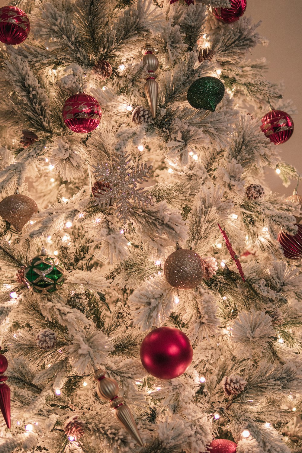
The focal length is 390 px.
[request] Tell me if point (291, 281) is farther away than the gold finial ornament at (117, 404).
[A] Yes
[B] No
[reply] A
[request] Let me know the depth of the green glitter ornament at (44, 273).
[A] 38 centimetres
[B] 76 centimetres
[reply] B
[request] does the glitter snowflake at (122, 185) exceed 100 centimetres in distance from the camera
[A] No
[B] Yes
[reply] A
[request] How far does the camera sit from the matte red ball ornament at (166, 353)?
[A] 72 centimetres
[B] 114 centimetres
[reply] A
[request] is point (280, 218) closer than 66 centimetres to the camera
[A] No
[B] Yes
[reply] A
